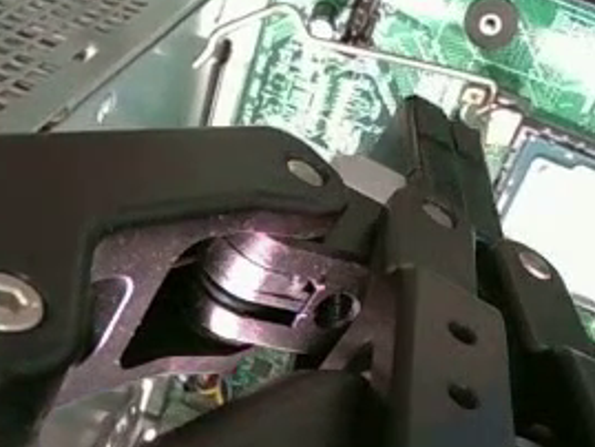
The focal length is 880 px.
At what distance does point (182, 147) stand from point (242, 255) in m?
0.02

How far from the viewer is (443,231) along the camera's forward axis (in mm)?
127

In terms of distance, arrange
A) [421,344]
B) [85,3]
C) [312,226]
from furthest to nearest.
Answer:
[85,3] → [312,226] → [421,344]

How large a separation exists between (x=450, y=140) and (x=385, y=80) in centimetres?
5.4

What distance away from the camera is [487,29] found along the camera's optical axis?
19.9 cm

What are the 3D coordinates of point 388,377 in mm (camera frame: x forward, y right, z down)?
(88, 9, 16)

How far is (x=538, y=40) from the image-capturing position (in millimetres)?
198

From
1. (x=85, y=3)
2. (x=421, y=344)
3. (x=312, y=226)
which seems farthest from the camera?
(x=85, y=3)

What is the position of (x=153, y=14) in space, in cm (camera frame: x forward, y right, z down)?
(18.0, -2.8, -4.1)

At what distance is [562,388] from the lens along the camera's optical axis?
103mm

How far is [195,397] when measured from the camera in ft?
0.91

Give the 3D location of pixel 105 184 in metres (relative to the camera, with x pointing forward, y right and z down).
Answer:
(0.096, -0.020, -0.004)

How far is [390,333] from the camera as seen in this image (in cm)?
9.6

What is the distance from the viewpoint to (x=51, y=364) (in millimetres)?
74

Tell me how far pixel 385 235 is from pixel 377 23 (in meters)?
0.10

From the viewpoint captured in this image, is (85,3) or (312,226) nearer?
(312,226)

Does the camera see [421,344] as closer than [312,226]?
Yes

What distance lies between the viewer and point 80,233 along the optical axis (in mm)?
88

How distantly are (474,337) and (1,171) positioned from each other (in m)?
0.05

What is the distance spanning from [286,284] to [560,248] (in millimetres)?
115

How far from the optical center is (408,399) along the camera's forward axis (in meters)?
0.08

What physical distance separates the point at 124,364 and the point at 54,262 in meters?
0.03
